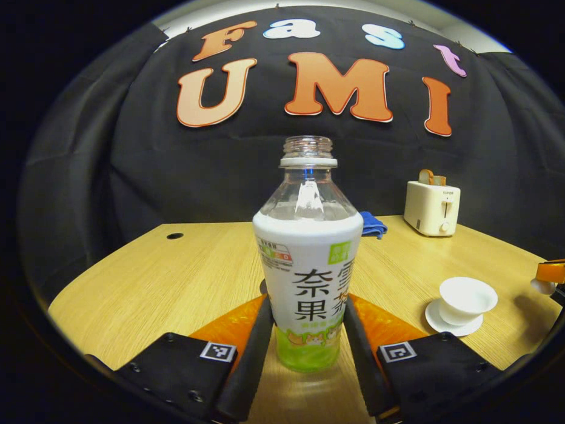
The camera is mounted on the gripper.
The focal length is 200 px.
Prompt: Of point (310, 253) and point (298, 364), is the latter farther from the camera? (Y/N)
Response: Y

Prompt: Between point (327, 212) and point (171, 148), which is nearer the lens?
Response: point (327, 212)

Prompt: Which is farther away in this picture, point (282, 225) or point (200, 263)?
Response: point (200, 263)

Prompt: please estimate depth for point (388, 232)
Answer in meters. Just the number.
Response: 0.500

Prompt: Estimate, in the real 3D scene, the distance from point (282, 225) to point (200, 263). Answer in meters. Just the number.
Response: 0.360

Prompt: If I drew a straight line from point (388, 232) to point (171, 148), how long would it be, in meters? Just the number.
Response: 0.765

